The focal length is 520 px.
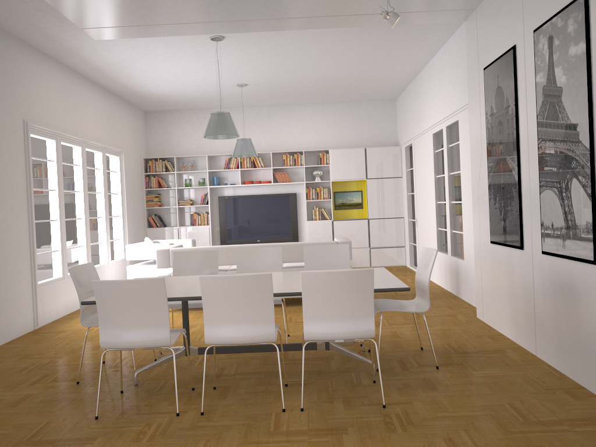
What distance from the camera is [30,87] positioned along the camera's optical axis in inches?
251

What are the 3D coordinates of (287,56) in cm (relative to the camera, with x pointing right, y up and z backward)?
(-15, 225, -744)

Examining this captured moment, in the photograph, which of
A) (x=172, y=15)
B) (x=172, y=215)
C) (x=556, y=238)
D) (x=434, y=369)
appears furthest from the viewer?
(x=172, y=215)

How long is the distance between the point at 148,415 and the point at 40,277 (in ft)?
12.6

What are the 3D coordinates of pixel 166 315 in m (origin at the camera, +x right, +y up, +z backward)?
(-0.87, -0.68, -3.43)

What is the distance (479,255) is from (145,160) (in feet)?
24.7

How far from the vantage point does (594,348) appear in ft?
11.3

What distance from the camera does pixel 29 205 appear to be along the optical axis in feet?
20.3

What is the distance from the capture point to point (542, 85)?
396 cm

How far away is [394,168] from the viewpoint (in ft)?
34.9

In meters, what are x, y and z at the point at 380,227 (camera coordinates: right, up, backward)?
(1.70, -0.30, -10.66)

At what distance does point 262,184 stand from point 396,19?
6.27 m

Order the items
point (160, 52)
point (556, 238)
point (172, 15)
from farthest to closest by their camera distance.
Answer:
point (160, 52)
point (172, 15)
point (556, 238)

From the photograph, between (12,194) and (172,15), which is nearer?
(172,15)

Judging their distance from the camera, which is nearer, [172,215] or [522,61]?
[522,61]

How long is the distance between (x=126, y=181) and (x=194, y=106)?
2.22 metres

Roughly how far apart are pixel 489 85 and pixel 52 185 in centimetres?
556

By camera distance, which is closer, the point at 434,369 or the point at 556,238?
the point at 556,238

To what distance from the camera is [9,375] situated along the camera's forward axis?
446 cm

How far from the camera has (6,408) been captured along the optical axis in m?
3.68

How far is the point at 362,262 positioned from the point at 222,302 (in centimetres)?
753

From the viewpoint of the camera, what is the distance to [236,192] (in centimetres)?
1098

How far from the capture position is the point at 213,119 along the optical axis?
6.36m
